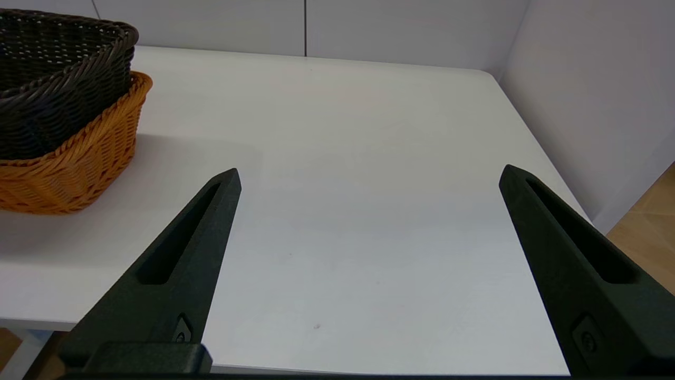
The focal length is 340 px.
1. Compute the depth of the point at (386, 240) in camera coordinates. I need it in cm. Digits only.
34.1
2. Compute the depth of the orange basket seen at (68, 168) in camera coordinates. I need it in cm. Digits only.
30.6
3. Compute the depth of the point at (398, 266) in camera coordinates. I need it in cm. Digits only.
31.8
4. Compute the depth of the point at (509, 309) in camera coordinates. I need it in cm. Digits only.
29.0
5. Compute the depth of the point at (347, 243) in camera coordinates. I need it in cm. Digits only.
33.6
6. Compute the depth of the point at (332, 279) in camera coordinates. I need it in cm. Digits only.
30.4
